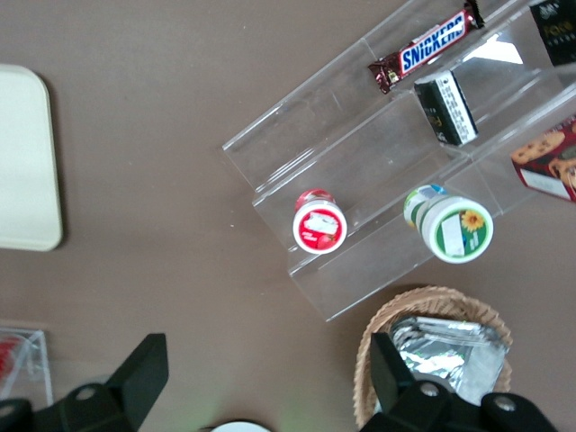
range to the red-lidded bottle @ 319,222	35 cm.
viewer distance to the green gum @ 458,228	29 cm.
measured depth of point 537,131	35 cm.
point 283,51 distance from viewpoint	47 cm.
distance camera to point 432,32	41 cm.
